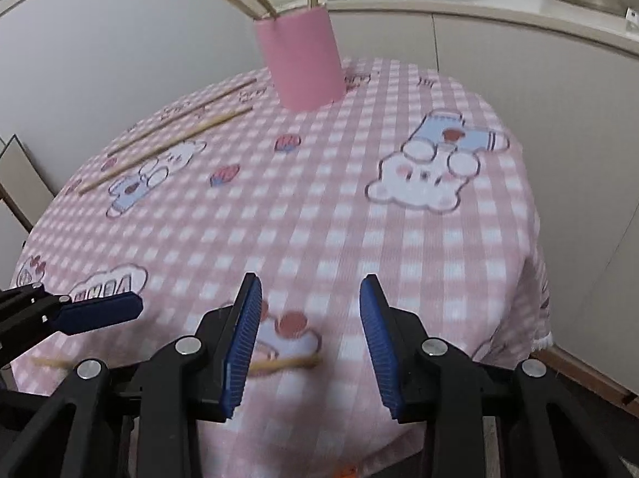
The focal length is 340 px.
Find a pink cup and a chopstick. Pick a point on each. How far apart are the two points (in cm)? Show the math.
Pink cup: at (299, 48), depth ≈ 32.0 cm
Chopstick: at (143, 157), depth ≈ 38.8 cm
Gap in the image plane ≈ 22.1 cm
Depth gap = 38.8 - 32.0 = 6.8 cm
Straight-line distance = √(gap in the image plane² + depth gap²) = √(22.1² + 6.8²) = 23.1 cm
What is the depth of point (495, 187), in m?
0.206
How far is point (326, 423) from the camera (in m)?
0.125
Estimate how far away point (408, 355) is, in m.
0.077
